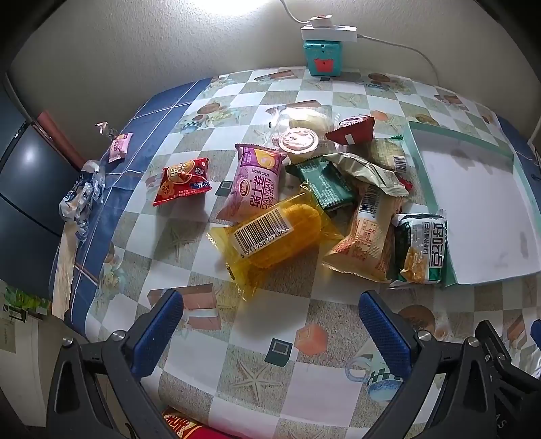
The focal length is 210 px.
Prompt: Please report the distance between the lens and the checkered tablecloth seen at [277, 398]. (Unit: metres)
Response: 0.146 m

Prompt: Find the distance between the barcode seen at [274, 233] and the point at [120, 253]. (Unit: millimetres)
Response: 248 mm

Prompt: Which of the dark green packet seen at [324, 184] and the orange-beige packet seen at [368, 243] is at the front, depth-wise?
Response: the orange-beige packet

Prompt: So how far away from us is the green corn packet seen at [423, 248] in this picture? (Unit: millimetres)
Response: 148 mm

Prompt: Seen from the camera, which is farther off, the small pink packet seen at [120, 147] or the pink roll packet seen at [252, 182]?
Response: the small pink packet

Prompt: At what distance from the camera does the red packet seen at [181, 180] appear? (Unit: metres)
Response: 0.230 m

